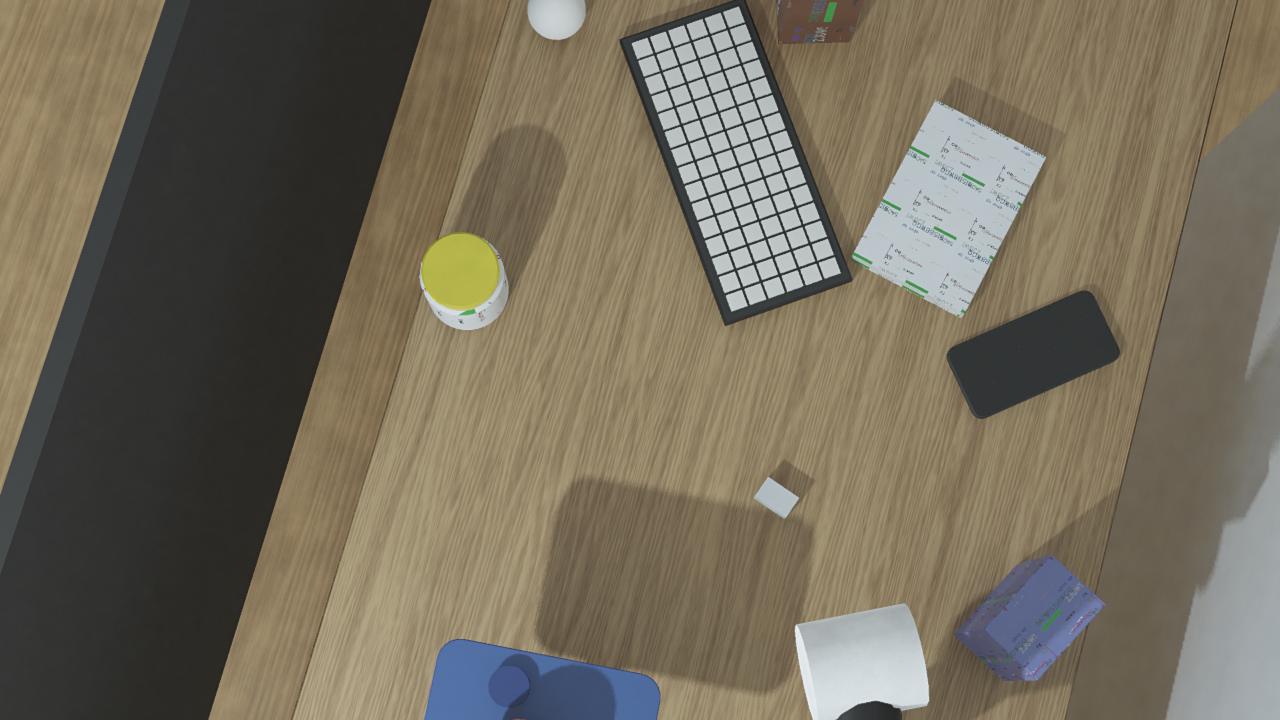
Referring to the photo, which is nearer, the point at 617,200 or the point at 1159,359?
the point at 617,200

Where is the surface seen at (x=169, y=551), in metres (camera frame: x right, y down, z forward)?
(-0.487, 0.198, 2.057)

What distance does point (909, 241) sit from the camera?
1.900 m

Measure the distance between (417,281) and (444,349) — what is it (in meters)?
0.696

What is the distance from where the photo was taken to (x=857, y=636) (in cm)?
132.1

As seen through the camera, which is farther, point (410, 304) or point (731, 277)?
point (410, 304)

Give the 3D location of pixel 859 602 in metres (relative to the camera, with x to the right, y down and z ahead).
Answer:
(0.206, 0.228, 1.865)

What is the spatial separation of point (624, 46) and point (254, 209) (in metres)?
0.414

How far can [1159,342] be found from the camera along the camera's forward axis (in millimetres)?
2481

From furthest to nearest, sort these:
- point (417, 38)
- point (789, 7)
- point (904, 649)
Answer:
point (417, 38)
point (789, 7)
point (904, 649)

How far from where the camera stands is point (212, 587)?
2305 mm

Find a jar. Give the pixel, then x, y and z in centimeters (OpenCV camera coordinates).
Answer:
[464, 280], at (-16.0, -7.2, 181.1)

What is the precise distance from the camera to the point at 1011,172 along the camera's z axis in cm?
191.1

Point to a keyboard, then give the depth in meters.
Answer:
(735, 161), 1.919 meters

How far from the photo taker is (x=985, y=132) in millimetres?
1918

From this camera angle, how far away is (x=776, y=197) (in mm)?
1911

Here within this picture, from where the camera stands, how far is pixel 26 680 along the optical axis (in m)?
1.690

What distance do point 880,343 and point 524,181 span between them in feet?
1.240

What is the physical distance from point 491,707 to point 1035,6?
34.32 inches
